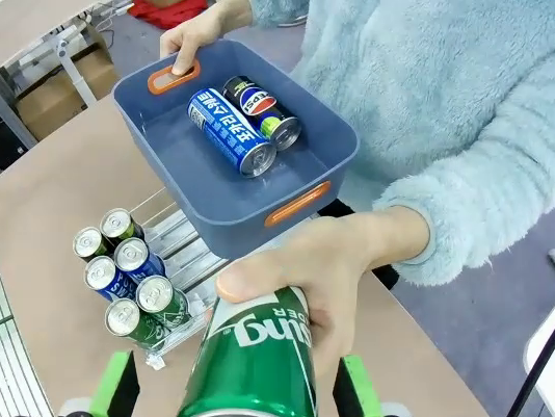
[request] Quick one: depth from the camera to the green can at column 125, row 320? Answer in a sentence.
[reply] The green can at column 125, row 320 sits about 48.2 cm away.
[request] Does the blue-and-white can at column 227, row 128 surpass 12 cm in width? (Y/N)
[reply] N.
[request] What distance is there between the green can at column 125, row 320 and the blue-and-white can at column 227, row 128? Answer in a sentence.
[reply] My estimate is 27.9 cm.
